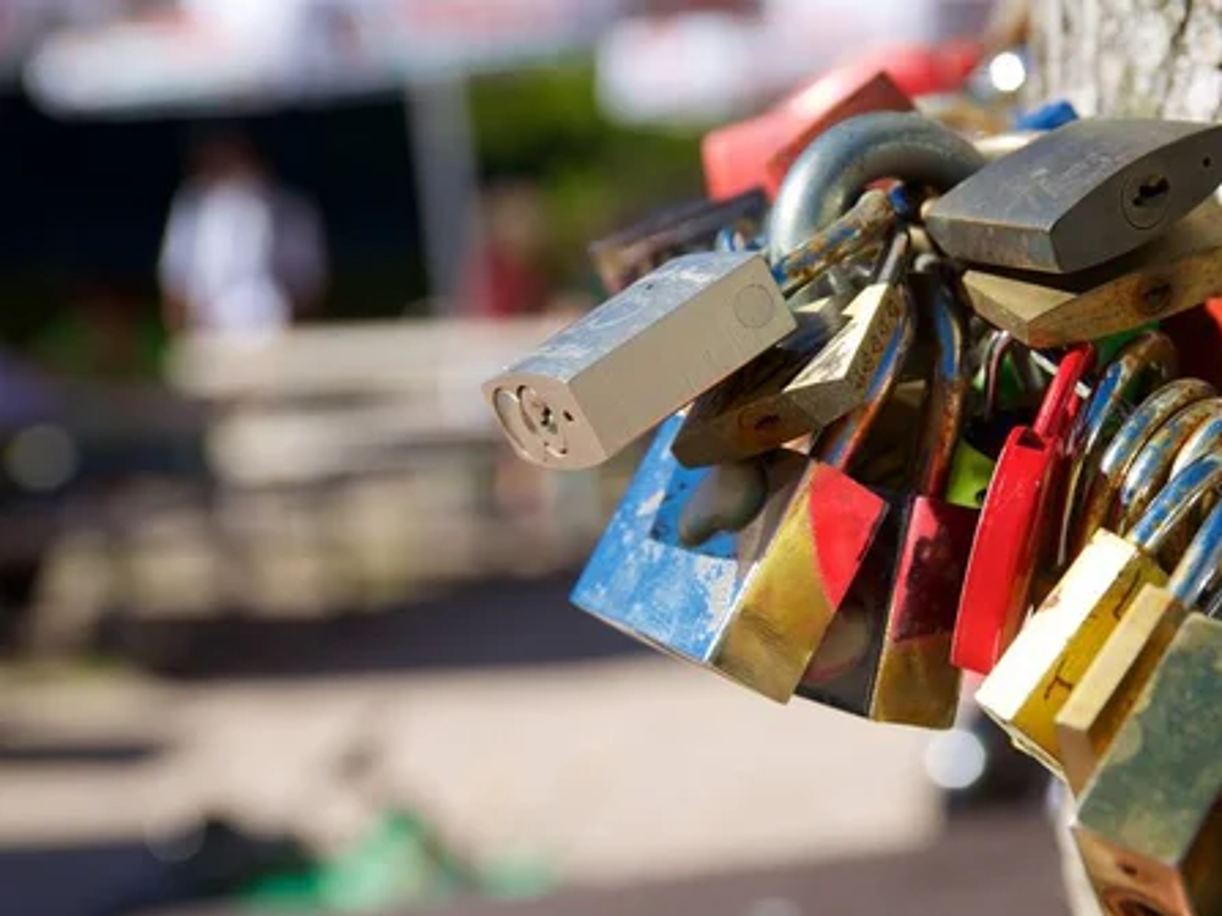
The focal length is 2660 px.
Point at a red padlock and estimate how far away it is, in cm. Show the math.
Pixel: (1018, 520)
Edge pixels: (966, 668), (1078, 345)
Size in pixels = √((1078 − 966)² + (668 − 345)²) = 342 px
Real size ≈ 4.8 cm
Depth = focal length × real size / size in pixels = 2660 × 4.8 / 342 = 37.3 cm
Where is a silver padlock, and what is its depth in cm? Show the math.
Pixel: (665, 343)
Edge pixels: (507, 436), (889, 211)
Size in pixels = √((889 − 507)² + (436 − 211)²) = 443 px
Real size ≈ 6.1 cm
Depth = focal length × real size / size in pixels = 2660 × 6.1 / 443 = 36.6 cm
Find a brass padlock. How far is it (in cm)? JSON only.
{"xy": [1206, 766], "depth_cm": 32.6}
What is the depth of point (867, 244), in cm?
40.2
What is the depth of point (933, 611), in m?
0.394
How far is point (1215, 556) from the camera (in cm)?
36.0
